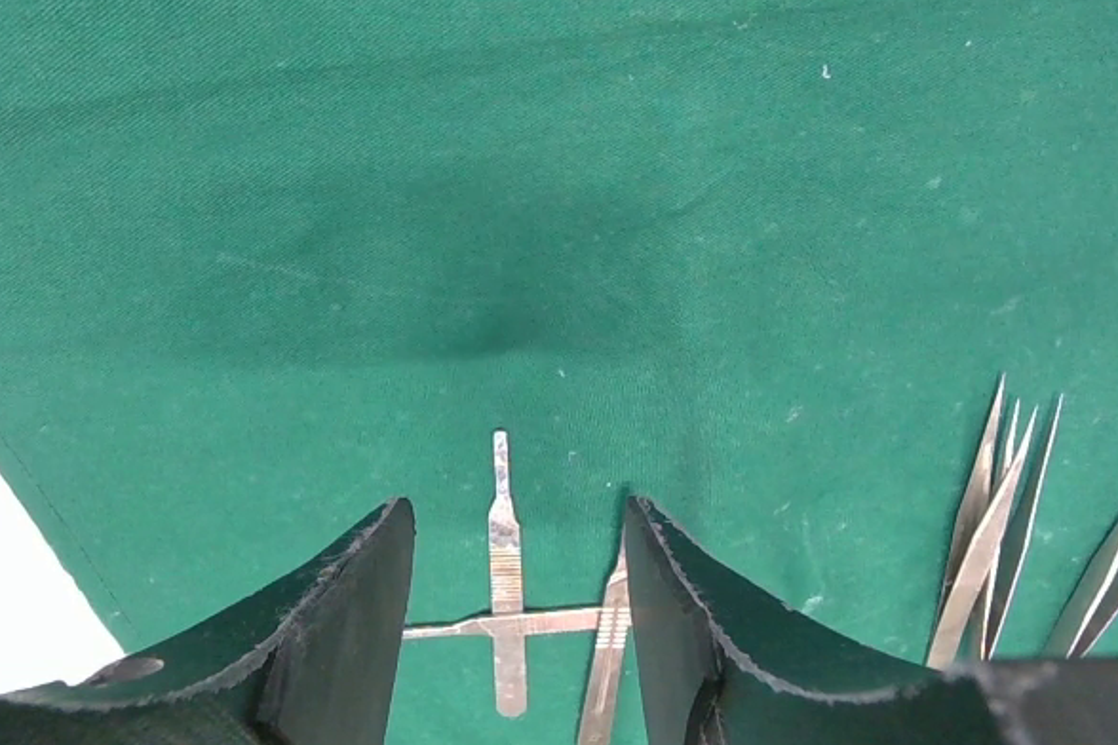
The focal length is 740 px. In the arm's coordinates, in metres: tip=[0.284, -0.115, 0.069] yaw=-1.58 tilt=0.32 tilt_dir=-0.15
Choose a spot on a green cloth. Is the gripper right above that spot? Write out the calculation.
Green cloth: pixel (712, 208)
Spot straight below the gripper: (518, 375)
Offset right in the image ≈ 0.047 m
Offset up in the image ≈ 0.044 m
Image right, in the arm's axes = (cos(yaw), sin(yaw)) = (cos(-1.58), sin(-1.58)) = (-0.009, -1.000)
Image up, in the arm's axes = (-sin(yaw), cos(yaw)) = (1.000, -0.009)
Move = offset right * image right + offset up * image up = 0.047 * (-0.009, -1.000) + 0.044 * (1.000, -0.009) = (0.044, -0.047) m
Target = tip + move = (0.284, -0.115) + (0.044, -0.047) = (0.328, -0.162) m
Distance to move = sqrt(0.044^2 + (-0.047)^2) = 0.064 m
Lined up (within 0.02 m)? 0.064 >= 0.02, so no
